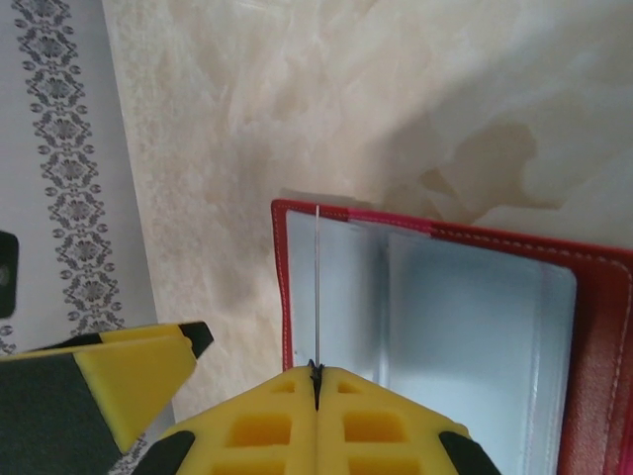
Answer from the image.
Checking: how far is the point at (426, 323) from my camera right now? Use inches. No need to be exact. 5 in.
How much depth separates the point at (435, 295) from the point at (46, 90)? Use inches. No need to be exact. 17 in.
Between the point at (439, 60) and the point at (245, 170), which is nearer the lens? The point at (439, 60).
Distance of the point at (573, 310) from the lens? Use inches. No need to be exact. 4 in.
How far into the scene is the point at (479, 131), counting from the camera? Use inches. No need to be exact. 4 in.
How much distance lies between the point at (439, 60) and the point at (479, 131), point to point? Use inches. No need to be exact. 1 in.
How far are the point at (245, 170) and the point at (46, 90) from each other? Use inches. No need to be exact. 20 in.
